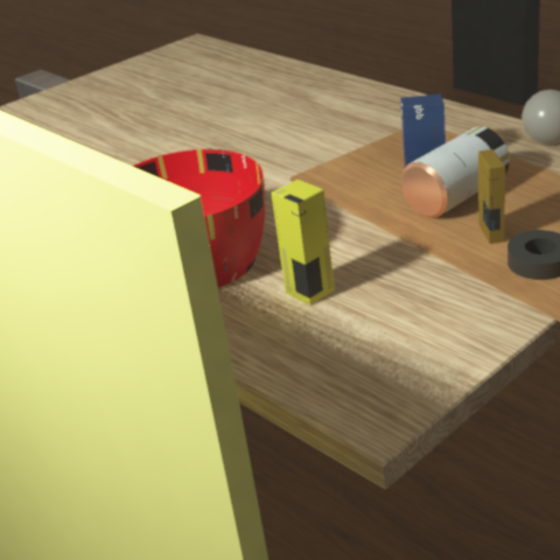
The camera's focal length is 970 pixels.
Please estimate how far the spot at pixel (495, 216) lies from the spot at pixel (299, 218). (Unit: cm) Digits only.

22.3

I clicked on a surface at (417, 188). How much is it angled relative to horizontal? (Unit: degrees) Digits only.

90

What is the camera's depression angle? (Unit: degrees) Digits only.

32

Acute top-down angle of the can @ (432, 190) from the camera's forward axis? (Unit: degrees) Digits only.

52

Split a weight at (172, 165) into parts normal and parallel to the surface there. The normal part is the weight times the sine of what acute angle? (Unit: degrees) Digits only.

2

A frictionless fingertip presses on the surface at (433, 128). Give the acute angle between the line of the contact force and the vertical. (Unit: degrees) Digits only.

90

